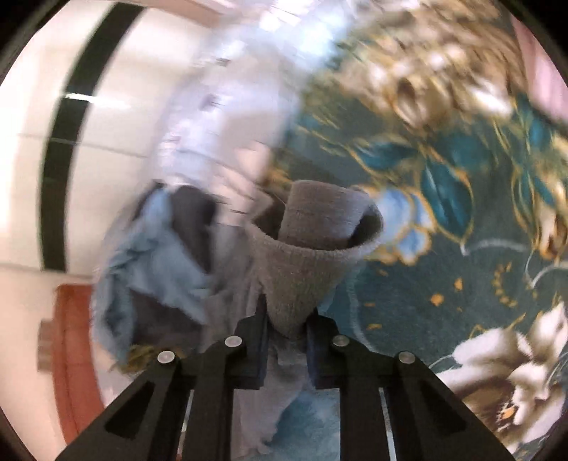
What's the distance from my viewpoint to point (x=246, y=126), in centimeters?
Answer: Depth: 23.2 cm.
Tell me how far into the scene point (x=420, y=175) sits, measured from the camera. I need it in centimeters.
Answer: Depth: 13.7 cm.
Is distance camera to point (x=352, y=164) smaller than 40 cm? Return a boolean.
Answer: true
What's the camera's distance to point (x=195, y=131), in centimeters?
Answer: It's about 28.2 cm away.
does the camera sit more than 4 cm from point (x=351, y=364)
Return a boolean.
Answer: true
